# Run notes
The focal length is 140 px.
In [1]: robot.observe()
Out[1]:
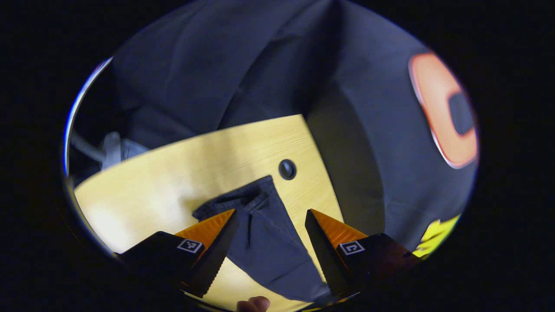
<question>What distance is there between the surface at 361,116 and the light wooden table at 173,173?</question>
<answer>41.1 cm.</answer>
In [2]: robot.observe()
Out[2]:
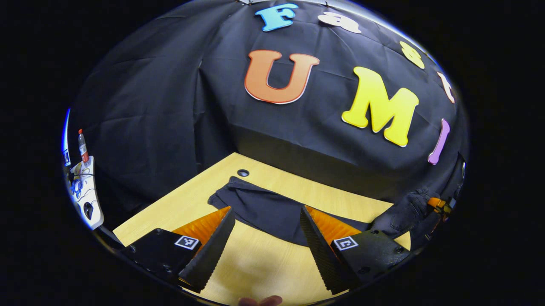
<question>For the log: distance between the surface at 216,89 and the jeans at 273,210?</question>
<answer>63.3 cm.</answer>
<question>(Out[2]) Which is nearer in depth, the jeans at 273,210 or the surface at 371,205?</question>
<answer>The jeans at 273,210.</answer>
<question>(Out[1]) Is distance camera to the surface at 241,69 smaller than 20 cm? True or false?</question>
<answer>False.</answer>
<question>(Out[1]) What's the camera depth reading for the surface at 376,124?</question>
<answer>22.4 cm.</answer>
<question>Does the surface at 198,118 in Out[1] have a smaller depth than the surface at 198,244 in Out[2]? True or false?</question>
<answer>False.</answer>
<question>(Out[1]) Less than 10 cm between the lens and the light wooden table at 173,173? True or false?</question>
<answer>False.</answer>
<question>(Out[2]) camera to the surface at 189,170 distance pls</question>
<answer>72.7 cm.</answer>
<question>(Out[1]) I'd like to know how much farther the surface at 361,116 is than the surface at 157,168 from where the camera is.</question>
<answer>4.0 cm.</answer>
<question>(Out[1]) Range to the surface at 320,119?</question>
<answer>36.8 cm.</answer>
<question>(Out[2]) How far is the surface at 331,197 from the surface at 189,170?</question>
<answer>80.3 cm.</answer>
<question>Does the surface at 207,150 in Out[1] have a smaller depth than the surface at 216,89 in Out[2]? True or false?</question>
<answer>True.</answer>
